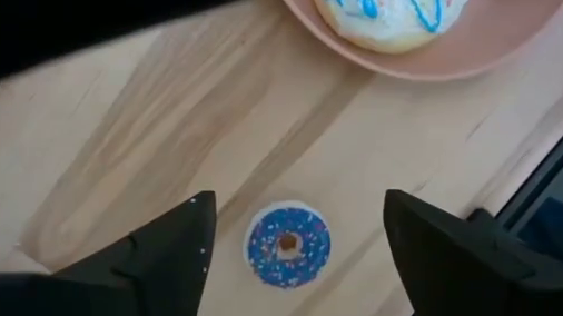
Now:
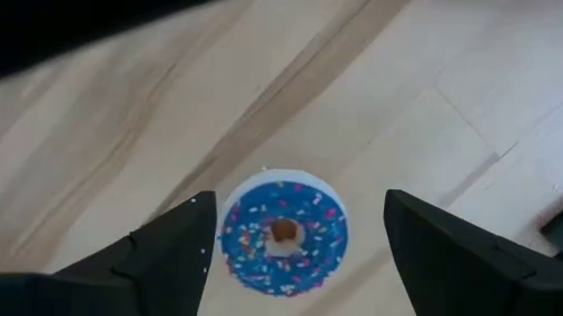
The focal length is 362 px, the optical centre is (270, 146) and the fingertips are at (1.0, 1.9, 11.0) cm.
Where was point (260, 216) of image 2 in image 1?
[275, 231]
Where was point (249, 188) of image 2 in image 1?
[266, 213]
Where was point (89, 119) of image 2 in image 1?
[153, 175]
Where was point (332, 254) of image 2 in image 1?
[321, 254]
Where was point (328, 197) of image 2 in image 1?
[317, 216]
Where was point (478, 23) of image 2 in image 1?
[395, 110]
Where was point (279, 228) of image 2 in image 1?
[284, 240]
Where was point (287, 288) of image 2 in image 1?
[293, 281]
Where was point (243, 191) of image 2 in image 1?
[262, 215]
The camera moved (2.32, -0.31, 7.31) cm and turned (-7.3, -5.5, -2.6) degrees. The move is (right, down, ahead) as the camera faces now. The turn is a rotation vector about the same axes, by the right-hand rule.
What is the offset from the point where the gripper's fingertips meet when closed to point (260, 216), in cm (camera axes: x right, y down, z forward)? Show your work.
Match in image 1: (275, 231)
Lens distortion: small
With the camera's turn undone = (275, 231) rotated by (7.3, 5.5, 2.6) degrees = (307, 185)
Shift in x = 307 - 260 = 47 px
Pixels from centre = 307 - 270 = 37 px
Depth = (focal length * move right - pixels from centre * move ahead) / shift = (362 * 2.32 - 37 * 7.31) / 47 = (839.84 - 270.47) / 47 = 569.37 / 47 = 12.1 cm
Right of the camera = (x - centre x) * depth / focal length = (260 - 270) * 12.1 / 362 = -0.3 cm
Down from the camera = (y - centre y) * depth / focal length = (216 - 146) * 12.1 / 362 = 2.3 cm
From the fingertips = (right, down, depth) - fingertips = (-0.3, 2.3, 12.1) - (1.0, 1.9, 11.0) = (-1.3, 0.4, 1.1) cm
Between the fingers? maybe
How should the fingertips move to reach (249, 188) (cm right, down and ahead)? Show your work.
Match in image 1: (266, 213)
Lens distortion: small
With the camera's turn undone = (266, 213) rotated by (7.3, 5.5, 2.6) degrees = (299, 167)
Shift in x = 299 - 249 = 50 px
Pixels from centre = 299 - 270 = 29 px
Depth = (focal length * move right - pixels from centre * move ahead) / shift = (362 * 2.32 - 29 * 7.31) / 50 = (839.84 - 211.99) / 50 = 627.85 / 50 = 12.6 cm
Right of the camera = (x - centre x) * depth / focal length = (249 - 270) * 12.6 / 362 = -0.7 cm
Down from the camera = (y - centre y) * depth / focal length = (188 - 146) * 12.6 / 362 = 1.5 cm
From the fingertips = (right, down, depth) - fingertips = (-0.7, 1.5, 12.6) - (1.0, 1.9, 11.0) = (-1.7, -0.4, 1.6) cm
Between the fingers? no
